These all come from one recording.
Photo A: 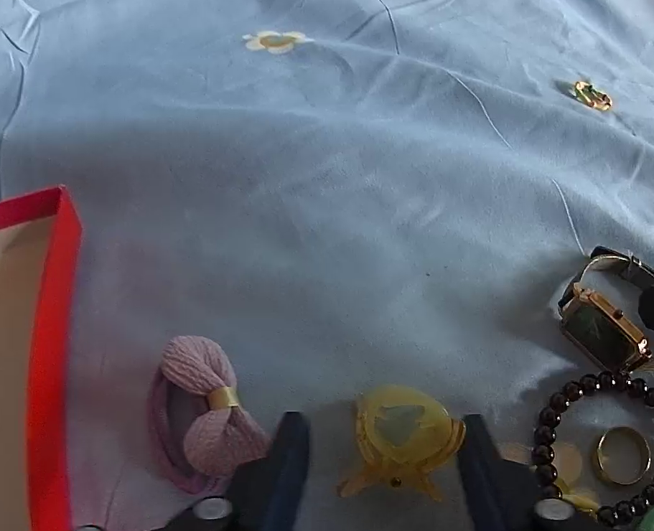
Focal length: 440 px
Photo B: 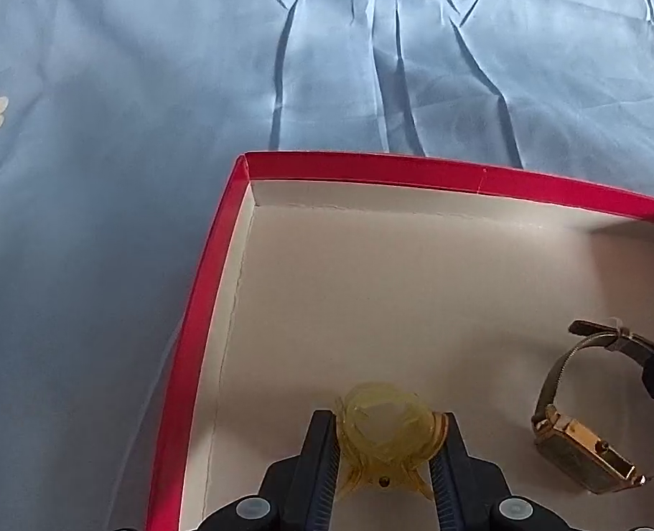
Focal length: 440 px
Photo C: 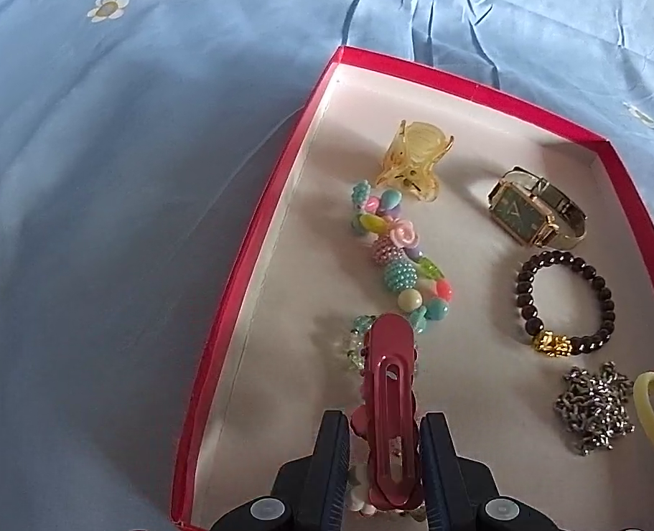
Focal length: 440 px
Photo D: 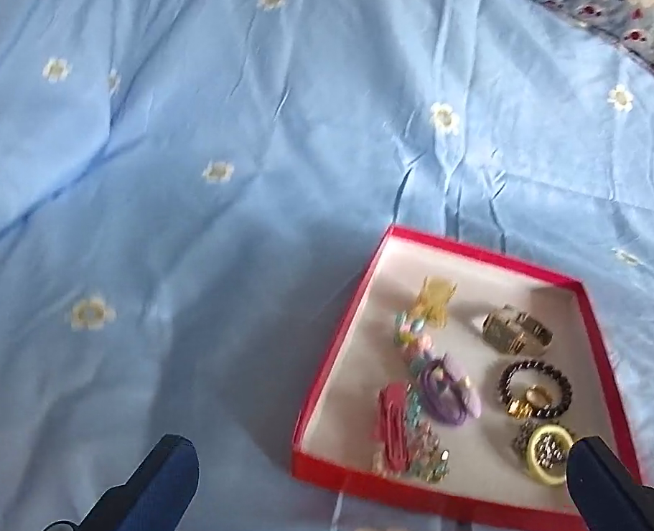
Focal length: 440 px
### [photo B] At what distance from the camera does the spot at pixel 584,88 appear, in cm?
26.5 cm

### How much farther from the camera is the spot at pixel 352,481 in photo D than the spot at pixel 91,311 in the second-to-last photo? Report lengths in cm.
4.6 cm

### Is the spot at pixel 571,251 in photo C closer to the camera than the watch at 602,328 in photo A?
no

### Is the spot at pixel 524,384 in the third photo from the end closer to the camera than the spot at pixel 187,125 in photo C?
yes

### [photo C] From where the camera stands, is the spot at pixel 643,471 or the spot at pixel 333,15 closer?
the spot at pixel 643,471

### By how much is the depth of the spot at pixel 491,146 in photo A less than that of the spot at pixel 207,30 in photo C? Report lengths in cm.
15.6 cm

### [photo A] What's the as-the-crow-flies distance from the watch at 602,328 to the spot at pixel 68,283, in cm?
20.9 cm

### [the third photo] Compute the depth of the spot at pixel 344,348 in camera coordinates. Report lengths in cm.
16.1 cm

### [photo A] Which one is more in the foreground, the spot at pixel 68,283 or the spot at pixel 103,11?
the spot at pixel 68,283

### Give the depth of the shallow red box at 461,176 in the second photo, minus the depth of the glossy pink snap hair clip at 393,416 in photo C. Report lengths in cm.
5.5 cm

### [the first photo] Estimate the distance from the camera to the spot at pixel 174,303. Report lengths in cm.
16.5 cm

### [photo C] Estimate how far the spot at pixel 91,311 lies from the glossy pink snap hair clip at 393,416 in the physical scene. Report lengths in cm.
12.7 cm

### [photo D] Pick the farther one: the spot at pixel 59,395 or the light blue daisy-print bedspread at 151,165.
the light blue daisy-print bedspread at 151,165

